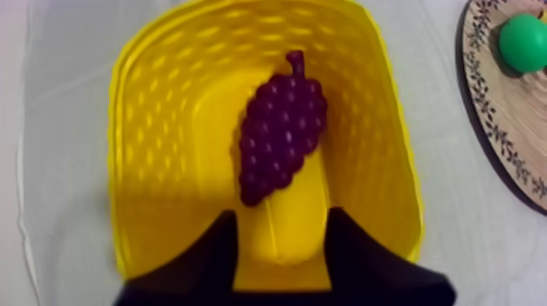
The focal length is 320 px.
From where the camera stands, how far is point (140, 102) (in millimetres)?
237

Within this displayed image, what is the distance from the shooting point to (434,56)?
0.30m

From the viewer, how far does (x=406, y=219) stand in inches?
7.00

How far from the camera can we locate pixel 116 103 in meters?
0.20

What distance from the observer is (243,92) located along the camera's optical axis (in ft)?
1.01

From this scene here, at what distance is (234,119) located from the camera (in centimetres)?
30.6

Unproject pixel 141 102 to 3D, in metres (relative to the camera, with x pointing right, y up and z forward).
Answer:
(-0.107, 0.043, 0.237)

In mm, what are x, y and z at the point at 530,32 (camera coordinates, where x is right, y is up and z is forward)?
(270, 129, 229)

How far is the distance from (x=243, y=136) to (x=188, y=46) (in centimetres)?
9.2

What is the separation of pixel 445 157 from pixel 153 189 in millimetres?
271

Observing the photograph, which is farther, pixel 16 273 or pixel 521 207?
pixel 16 273

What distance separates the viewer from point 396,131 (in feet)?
0.61

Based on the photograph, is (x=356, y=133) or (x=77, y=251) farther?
(x=77, y=251)

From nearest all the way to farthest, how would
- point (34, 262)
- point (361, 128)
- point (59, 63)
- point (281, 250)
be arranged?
point (361, 128) < point (281, 250) < point (34, 262) < point (59, 63)

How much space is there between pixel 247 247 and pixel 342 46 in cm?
19.4

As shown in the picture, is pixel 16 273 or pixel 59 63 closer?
pixel 16 273

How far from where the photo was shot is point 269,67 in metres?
0.30

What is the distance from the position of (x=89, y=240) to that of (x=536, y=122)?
53.0cm

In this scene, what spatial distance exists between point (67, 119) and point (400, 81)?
39.2 centimetres

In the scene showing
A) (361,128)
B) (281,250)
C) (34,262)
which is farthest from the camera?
(34,262)

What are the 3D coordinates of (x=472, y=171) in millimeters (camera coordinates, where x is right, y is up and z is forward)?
(202, -16, 274)

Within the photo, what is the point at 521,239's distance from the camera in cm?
25.2
